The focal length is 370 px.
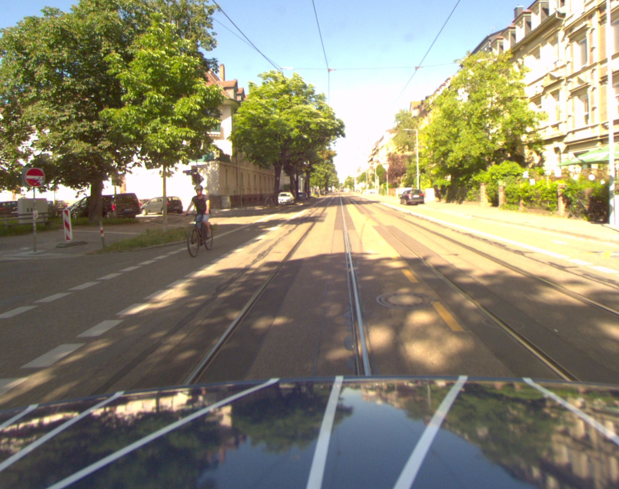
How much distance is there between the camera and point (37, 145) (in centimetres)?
1759

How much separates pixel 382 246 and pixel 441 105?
1982 cm

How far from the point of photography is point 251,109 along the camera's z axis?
29.9 metres

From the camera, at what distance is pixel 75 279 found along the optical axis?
8400mm

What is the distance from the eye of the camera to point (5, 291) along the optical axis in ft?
25.2

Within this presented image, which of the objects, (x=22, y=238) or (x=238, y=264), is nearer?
(x=238, y=264)

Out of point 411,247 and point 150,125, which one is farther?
point 150,125

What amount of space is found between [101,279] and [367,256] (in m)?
5.90

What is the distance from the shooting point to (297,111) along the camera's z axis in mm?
28377

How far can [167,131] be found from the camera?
1200 centimetres

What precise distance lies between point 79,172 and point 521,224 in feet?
64.8

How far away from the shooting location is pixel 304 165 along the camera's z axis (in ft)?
185

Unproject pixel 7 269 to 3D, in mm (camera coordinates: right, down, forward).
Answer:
(-7635, 538, 10244)

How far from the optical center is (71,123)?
17.3m

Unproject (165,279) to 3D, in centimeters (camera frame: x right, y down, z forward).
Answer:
(-279, 65, 771)

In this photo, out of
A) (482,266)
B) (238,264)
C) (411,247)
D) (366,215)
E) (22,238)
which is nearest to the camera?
(482,266)

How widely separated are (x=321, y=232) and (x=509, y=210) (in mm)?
12588

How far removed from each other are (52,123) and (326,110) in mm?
19788

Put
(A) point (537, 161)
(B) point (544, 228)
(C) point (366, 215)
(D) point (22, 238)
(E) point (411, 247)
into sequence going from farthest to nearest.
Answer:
(A) point (537, 161), (C) point (366, 215), (D) point (22, 238), (B) point (544, 228), (E) point (411, 247)

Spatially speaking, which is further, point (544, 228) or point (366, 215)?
point (366, 215)

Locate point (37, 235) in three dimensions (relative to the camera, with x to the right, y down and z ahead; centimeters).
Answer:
(-1149, -53, 1686)

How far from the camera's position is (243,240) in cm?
1307

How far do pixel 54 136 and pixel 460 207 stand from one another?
2494 cm
